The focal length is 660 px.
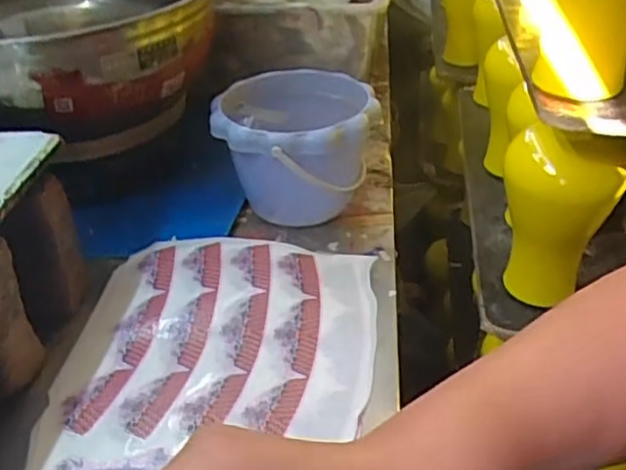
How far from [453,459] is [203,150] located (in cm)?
55.6

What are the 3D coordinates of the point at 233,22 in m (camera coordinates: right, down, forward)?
(-0.103, -0.276, 0.853)

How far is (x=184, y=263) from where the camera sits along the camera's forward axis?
607mm

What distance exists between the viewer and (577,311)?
13.39 inches

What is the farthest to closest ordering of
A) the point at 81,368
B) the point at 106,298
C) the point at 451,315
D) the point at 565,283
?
1. the point at 451,315
2. the point at 565,283
3. the point at 106,298
4. the point at 81,368

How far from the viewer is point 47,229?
0.506 metres

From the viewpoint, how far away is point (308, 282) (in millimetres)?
580

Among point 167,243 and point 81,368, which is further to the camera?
point 167,243

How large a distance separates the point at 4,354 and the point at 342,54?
0.631 m

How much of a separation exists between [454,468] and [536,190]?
1.219ft

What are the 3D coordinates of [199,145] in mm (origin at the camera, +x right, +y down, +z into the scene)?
(-129, -101, 743)

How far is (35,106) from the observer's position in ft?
1.850

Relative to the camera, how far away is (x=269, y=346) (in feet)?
1.720

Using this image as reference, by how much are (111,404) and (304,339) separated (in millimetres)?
152

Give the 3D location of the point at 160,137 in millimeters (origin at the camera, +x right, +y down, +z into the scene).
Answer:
(-162, -104, 699)

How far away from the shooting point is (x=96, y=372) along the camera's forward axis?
0.506m

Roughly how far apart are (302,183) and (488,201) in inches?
13.59

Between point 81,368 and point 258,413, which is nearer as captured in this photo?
point 258,413

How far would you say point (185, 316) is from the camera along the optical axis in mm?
549

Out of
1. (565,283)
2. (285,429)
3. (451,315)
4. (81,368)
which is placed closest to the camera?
(285,429)

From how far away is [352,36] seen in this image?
89.2 centimetres

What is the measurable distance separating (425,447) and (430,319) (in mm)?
948

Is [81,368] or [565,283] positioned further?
[565,283]
